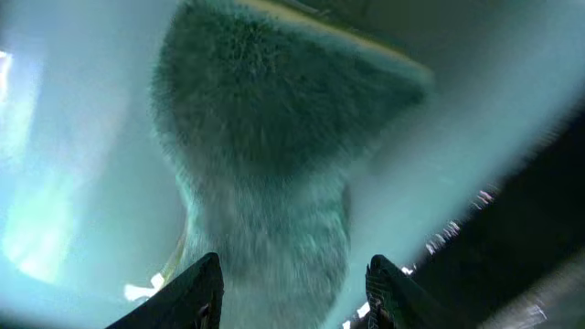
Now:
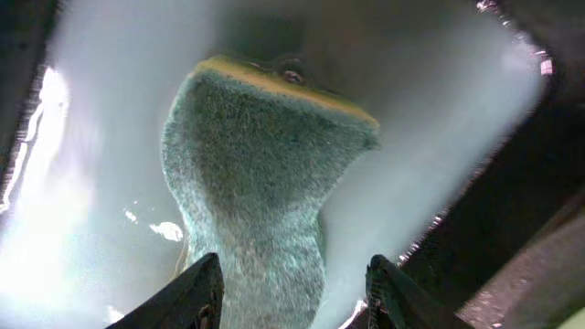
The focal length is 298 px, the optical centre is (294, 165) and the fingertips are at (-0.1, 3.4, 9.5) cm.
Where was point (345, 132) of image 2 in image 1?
[386, 80]
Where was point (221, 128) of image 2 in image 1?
[222, 73]
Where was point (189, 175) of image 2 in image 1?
[184, 136]
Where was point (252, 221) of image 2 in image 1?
[263, 196]
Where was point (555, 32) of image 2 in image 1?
out of view
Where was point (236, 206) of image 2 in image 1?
[244, 176]
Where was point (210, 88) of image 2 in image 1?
[206, 13]
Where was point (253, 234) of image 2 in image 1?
[265, 211]
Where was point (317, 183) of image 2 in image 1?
[346, 148]
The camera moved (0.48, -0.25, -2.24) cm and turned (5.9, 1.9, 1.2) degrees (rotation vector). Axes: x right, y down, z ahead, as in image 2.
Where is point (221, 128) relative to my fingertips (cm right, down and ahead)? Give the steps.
In image 1: (222, 73)
Lens distortion: small
Without the rotation = (222, 73) rotated by (-5.9, -1.9, -1.2) degrees = (212, 107)
Shift in y = 107 - 128 = -21 px
Pixels from centre = 107 - 165 = -58 px
Depth = (focal length * move down - pixels from centre * move ahead) / shift = (298 * (-0.25) - (-58) * (-2.24)) / (-21) = (-74.5 - 129.92) / (-21) = -204.42 / (-21) = 9.7 cm
Right of the camera = (x - centre x) * depth / focal length = (221 - 294) * 9.7 / 298 = -2.4 cm
Down from the camera = (y - centre y) * depth / focal length = (128 - 165) * 9.7 / 298 = -1.2 cm
Offset = (right, down, depth) - fingertips = (-2.4, -1.2, 9.7) - (-0.1, 3.4, 9.5) = (-2.3, -4.6, 0.2) cm
Would closing now pinch that exact spot? no
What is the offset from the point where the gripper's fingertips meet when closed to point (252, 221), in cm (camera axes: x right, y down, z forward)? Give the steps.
In image 1: (263, 196)
Lens distortion: small
Without the rotation = (263, 196) rotated by (-5.9, -1.9, -1.2) degrees = (253, 228)
Shift in y = 228 - 221 = 7 px, too small to triangulate
Estimated depth: about 10.8 cm
Right of the camera = (x - centre x) * depth / focal length = (252 - 294) * 10.8 / 298 = -1.5 cm
Down from the camera = (y - centre y) * depth / focal length = (221 - 165) * 10.8 / 298 = 2.0 cm
Offset = (right, down, depth) - fingertips = (-1.5, 2.0, 10.8) - (-0.1, 3.4, 9.5) = (-1.4, -1.4, 1.3) cm
Would closing now pinch that exact spot? no
